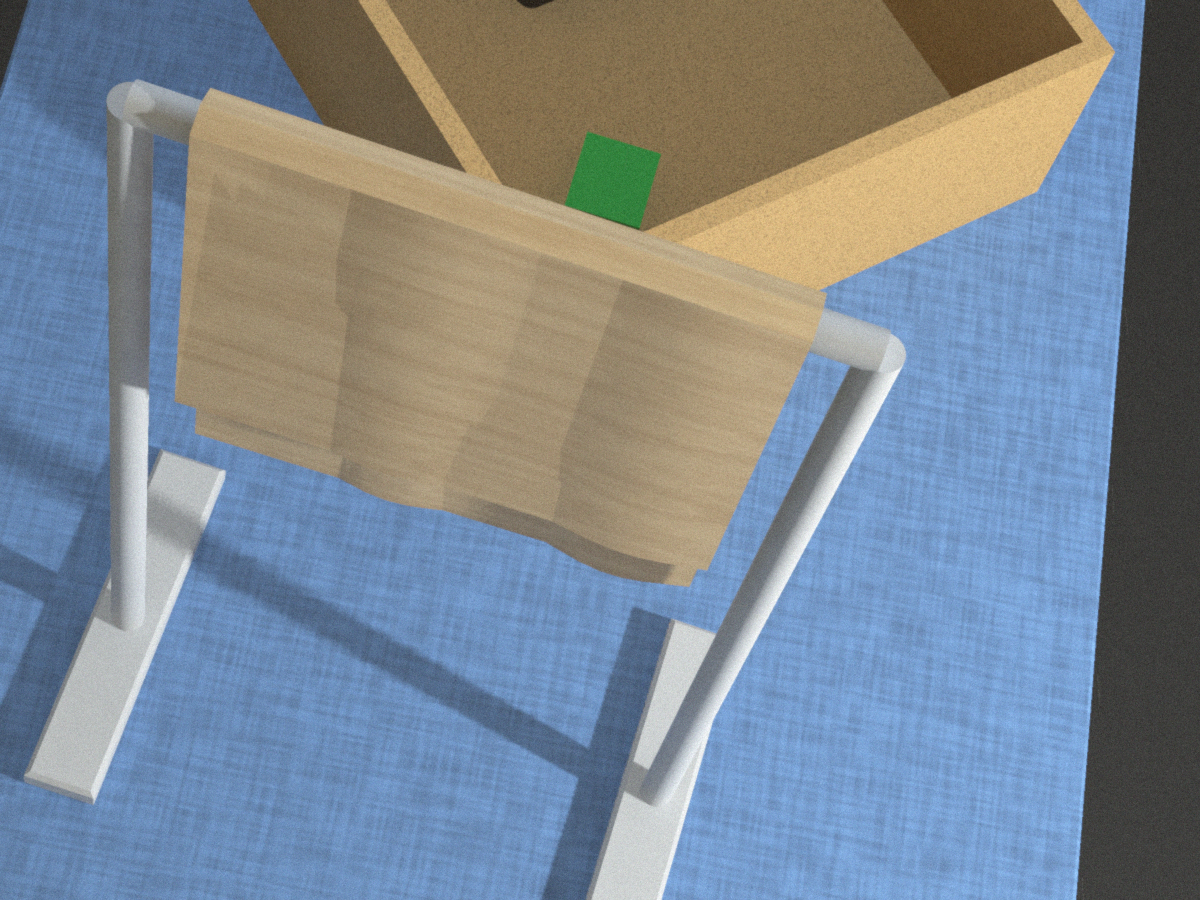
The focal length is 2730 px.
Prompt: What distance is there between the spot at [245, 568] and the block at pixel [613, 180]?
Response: Roughly 0.8 feet

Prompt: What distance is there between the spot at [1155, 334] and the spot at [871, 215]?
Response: Roughly 3.4 feet

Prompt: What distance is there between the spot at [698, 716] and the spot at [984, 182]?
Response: Roughly 1.2 feet

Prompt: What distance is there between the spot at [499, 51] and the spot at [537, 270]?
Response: Roughly 1.8 feet

